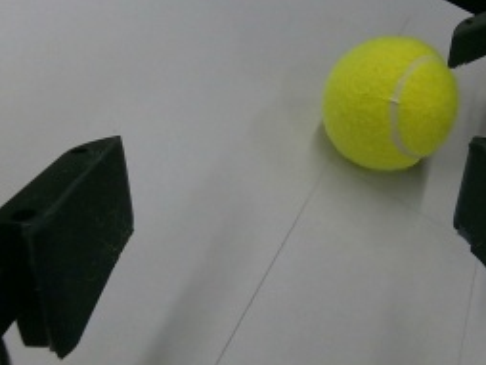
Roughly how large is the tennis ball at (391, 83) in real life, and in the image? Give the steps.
True size: about 6.2 cm
Opposite edges: (391, 37), (391, 169)
Size in the image = 169 - 37 = 132 px
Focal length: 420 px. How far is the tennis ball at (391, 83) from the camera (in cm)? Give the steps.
Distance = focal length * true size / size in the image = 420 * 6.2 / 132 = 19.7 cm
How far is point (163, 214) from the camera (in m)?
0.182
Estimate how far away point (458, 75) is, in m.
0.315
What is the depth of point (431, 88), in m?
0.185
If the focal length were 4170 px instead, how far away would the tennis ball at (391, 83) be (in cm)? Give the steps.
Distance = focal length * true size / size in the image = 4170 * 6.2 / 132 = 195.9 cm
